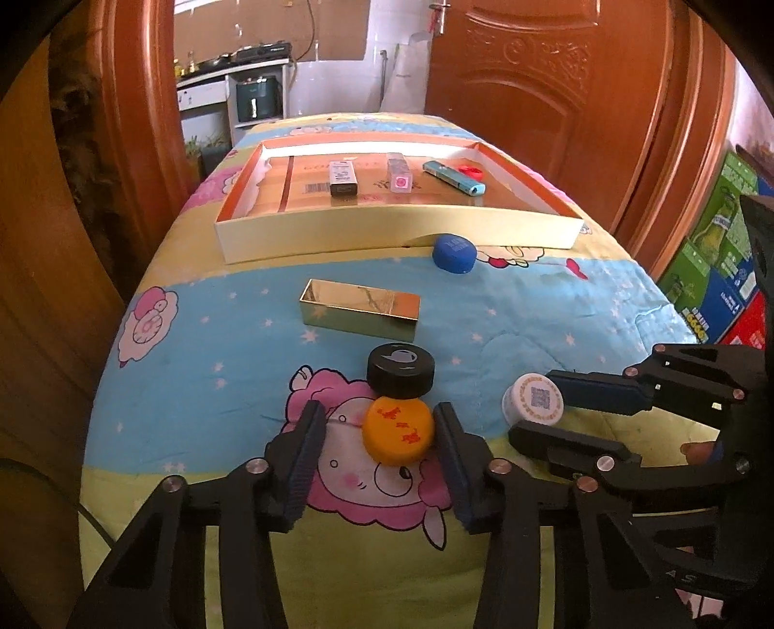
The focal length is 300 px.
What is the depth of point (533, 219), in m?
0.206
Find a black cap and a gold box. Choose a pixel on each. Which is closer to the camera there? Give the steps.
Black cap: at (400, 370), depth: about 12.1 cm
Gold box: at (361, 312), depth: about 14.5 cm
Depths: 12.1 < 14.5
Answer: black cap
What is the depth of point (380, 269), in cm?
19.1
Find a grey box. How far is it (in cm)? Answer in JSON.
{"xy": [344, 177], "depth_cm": 25.5}
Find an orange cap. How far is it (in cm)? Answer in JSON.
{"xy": [398, 428], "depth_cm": 11.3}
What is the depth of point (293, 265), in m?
0.188
